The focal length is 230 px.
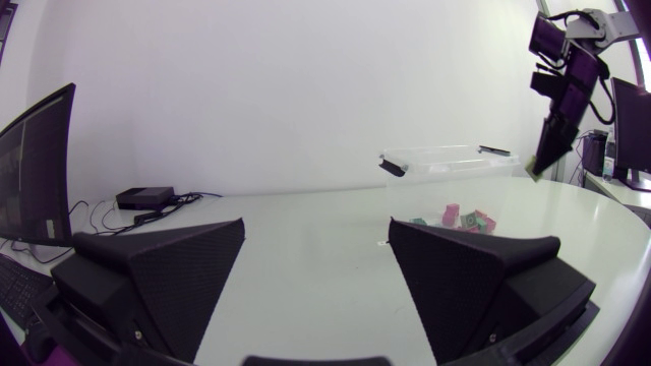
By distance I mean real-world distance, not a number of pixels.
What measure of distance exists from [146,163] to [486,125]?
56.90 inches

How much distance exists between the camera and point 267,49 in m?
0.71

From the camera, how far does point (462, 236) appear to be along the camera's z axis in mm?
60

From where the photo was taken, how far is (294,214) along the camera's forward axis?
626mm

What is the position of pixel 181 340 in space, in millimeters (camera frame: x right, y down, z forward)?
(-44, 56, 49)

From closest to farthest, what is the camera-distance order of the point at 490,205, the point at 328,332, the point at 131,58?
1. the point at 328,332
2. the point at 490,205
3. the point at 131,58

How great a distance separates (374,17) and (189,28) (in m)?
0.69

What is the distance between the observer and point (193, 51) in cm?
69.2

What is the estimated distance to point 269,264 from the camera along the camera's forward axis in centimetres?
39.3

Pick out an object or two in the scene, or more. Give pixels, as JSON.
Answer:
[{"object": "container", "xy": [447, 161]}]

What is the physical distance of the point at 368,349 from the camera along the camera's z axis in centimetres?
20.0

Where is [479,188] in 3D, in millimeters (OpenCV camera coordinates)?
(306, 43, 352)

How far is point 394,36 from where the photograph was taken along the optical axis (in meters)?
0.70

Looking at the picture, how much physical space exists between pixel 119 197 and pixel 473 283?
1.01 metres

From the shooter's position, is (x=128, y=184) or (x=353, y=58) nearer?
(x=353, y=58)

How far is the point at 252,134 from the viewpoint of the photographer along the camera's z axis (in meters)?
0.77

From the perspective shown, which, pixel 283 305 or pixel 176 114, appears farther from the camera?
pixel 176 114

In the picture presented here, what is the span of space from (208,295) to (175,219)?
0.67 metres
